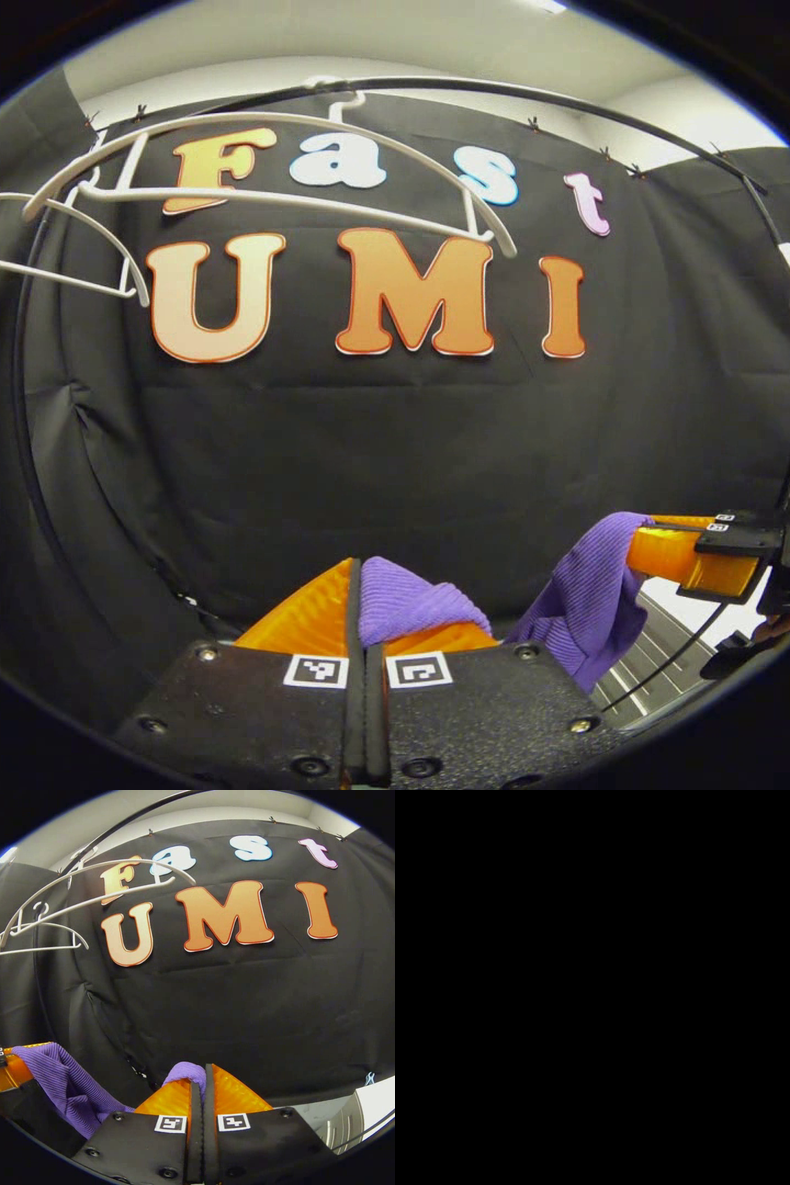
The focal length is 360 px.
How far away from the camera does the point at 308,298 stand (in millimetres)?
682

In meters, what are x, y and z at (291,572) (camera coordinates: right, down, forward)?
(-0.256, 0.523, 0.769)

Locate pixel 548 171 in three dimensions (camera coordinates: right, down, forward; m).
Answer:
(0.437, -0.698, 0.709)

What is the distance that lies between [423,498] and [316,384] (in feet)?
1.24

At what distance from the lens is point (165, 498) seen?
0.71m

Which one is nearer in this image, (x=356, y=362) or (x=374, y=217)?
(x=374, y=217)

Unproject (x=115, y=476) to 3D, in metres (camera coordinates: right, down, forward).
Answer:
(-0.666, 0.223, 0.625)

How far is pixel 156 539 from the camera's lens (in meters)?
0.69

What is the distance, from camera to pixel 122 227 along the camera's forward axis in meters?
0.58

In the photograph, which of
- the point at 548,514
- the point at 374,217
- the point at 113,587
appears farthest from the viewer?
the point at 548,514

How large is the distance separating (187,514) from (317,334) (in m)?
0.60

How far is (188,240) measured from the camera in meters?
0.62

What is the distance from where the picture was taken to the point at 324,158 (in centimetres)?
64.4

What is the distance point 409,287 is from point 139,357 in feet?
2.10

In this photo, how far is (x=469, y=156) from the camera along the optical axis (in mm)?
688

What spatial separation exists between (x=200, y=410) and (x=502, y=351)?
689 mm

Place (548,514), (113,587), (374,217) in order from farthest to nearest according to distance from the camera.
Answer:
1. (548,514)
2. (113,587)
3. (374,217)

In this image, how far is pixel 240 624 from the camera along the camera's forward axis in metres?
0.78

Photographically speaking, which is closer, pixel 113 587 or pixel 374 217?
pixel 374 217

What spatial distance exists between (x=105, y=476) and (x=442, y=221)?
1.03m

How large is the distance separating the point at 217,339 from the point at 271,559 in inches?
24.50

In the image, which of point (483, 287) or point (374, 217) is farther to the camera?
point (483, 287)

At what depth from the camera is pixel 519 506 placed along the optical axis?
0.80m
